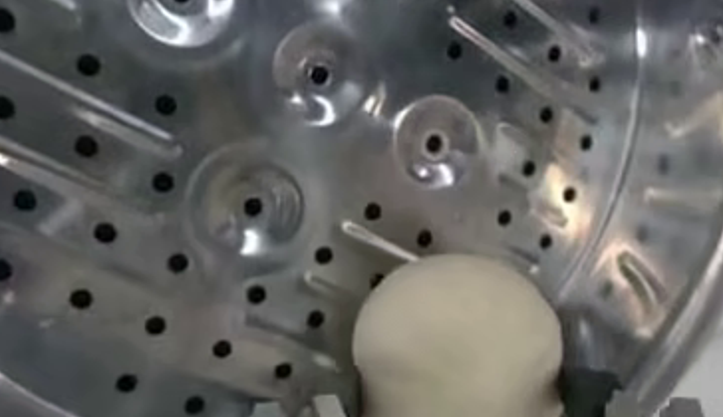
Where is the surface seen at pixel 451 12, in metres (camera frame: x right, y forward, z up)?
(0.034, 0.246, 0.073)

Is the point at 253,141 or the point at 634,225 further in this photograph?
the point at 634,225

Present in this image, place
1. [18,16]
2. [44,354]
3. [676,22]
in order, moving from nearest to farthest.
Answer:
[18,16], [44,354], [676,22]

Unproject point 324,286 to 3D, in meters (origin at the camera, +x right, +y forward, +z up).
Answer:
(-0.013, 0.251, -0.030)

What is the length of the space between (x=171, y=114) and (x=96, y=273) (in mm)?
58

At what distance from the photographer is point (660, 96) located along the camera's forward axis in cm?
26.0

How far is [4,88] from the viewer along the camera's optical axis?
0.208 metres

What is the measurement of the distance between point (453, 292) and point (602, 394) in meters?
0.062

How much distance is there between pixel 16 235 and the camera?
0.217 m

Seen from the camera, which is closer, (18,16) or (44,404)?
(18,16)

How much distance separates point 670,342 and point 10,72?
0.229 meters

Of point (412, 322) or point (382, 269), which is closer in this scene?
point (412, 322)

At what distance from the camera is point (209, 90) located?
225mm

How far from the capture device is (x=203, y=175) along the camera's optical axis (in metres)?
0.230

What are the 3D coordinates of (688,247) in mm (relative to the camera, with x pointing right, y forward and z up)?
(120, 230, -14)

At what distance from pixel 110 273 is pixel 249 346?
0.178ft

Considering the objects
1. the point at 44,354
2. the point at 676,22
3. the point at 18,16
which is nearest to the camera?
the point at 18,16

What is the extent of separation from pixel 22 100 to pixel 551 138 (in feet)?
0.617

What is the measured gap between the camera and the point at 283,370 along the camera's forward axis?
0.844ft

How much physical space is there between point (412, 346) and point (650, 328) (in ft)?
0.279

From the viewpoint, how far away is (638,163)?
0.882 ft

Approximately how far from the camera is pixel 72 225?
221 millimetres

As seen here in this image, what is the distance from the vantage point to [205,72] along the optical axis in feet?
0.733
